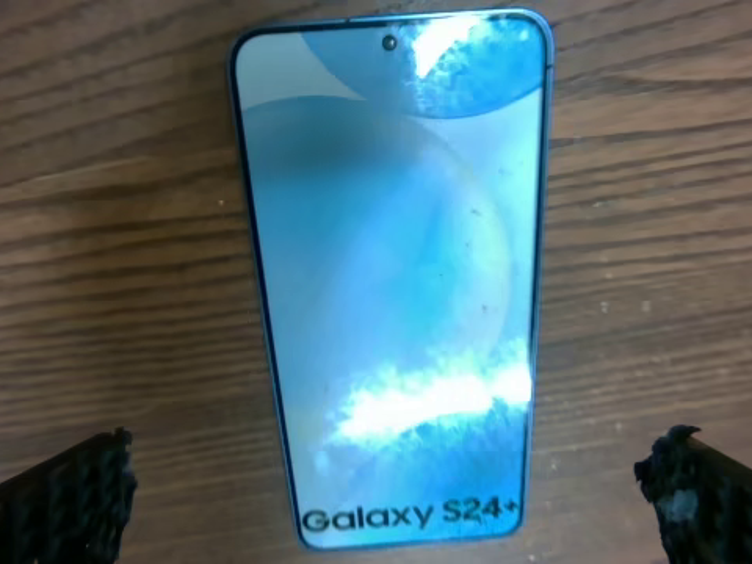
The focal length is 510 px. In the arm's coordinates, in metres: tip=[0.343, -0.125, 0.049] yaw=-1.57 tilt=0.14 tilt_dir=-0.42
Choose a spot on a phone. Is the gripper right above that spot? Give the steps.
Phone: pixel (392, 104)
Going straight down, the gripper lands at: (361, 346)
Gap right in the image ≈ 0.007 m
Gap up in the image ≈ 0.064 m
Image right, in the arm's axes = (cos(yaw), sin(yaw)) = (cos(-1.57), sin(-1.57)) = (0.001, -1.000)
Image up, in the arm's axes = (-sin(yaw), cos(yaw)) = (1.000, 0.001)
Move = gap right · image right + gap up · image up = 0.007 · (0.001, -1.000) + 0.064 · (1.000, 0.001) = (0.064, -0.007) m
New position = tip + move = (0.343, -0.125) + (0.064, -0.007) = (0.407, -0.132) m
Distance to move = √(0.064² + (-0.007)²) = 0.064 m
Lined up (within 0.02 m)? 0.064 ≥ 0.02, so no
